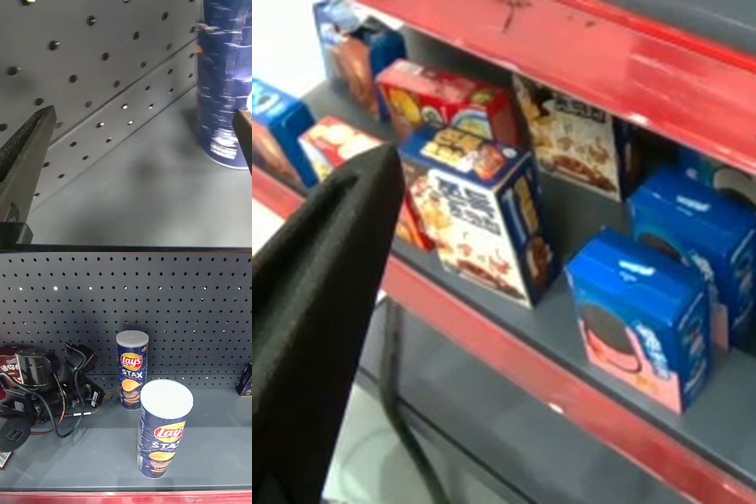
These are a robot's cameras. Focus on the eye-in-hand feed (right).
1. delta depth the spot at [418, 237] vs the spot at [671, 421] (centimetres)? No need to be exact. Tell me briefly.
Behind the spot at [671, 421], at a greater camera distance, sits the spot at [418, 237], by 15cm.
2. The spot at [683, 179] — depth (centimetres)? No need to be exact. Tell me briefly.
The distance from the camera to the spot at [683, 179] is 57cm.
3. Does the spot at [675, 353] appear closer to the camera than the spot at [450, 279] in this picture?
Yes.
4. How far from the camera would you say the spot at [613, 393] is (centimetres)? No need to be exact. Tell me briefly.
The distance from the camera to the spot at [613, 393] is 63cm.
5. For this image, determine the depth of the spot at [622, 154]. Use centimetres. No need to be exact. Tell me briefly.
The estimated depth of the spot at [622, 154] from the camera is 71cm.
